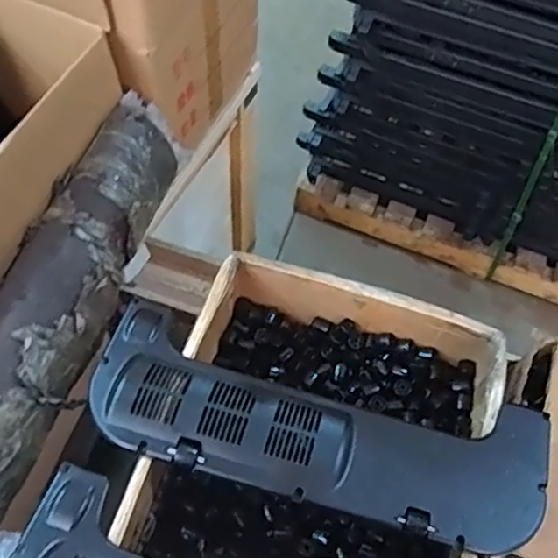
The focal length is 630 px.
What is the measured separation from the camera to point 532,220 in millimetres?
1679

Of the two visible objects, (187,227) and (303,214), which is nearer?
(187,227)

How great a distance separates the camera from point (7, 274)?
745mm

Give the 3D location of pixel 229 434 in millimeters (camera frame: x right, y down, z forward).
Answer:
(-49, 156, 626)

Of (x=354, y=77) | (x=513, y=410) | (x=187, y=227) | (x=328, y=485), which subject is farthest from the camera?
(x=354, y=77)

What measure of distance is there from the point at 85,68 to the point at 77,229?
19.3 centimetres

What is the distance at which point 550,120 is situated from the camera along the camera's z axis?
1278 mm

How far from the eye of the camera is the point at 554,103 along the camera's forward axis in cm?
126.1

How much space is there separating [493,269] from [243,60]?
0.987 meters

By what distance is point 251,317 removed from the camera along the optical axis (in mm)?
810

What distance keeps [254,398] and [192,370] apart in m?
0.074

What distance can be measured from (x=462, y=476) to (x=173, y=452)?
0.295 meters

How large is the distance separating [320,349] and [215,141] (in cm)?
52.4

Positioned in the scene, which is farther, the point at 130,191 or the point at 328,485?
the point at 130,191

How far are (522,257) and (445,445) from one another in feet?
3.948

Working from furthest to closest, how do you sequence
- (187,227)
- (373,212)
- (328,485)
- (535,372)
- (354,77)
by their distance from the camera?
(373,212)
(354,77)
(187,227)
(535,372)
(328,485)

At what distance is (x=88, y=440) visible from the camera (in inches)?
33.92

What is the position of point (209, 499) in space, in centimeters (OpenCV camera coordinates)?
(-8.2, 26.4, 74.4)

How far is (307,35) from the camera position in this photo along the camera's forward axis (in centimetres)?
229.2

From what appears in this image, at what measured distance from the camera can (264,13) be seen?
2493 millimetres

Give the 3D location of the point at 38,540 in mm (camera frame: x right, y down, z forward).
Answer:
(-223, 243, 582)

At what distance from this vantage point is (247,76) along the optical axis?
1.180m
